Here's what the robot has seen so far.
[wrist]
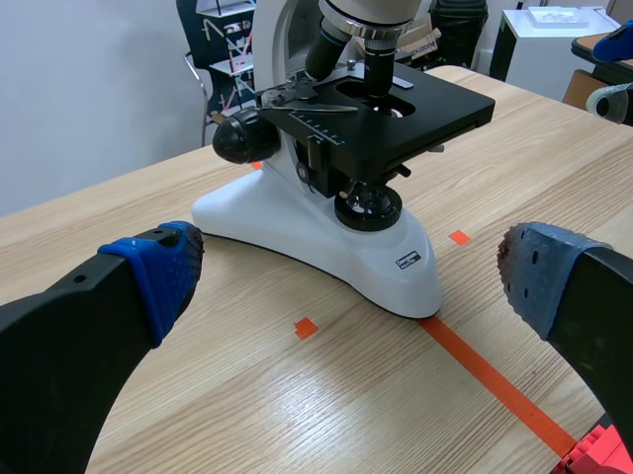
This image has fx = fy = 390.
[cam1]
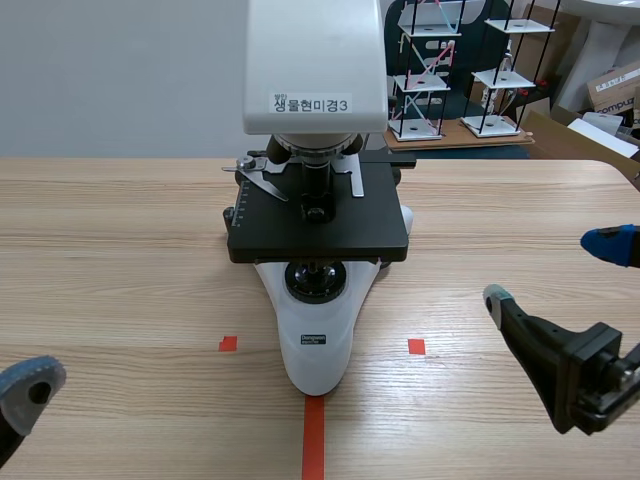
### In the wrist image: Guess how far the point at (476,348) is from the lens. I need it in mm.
350 mm.

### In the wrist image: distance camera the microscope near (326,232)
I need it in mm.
378 mm.

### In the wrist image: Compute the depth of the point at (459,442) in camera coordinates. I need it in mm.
292 mm.

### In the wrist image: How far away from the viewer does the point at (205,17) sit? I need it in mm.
1224 mm.

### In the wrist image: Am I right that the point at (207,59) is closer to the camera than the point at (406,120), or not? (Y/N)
N.

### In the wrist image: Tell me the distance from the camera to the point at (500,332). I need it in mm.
360 mm.

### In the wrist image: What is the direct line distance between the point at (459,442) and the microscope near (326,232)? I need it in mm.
209 mm.

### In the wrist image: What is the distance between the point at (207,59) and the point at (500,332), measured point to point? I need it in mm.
1289 mm.

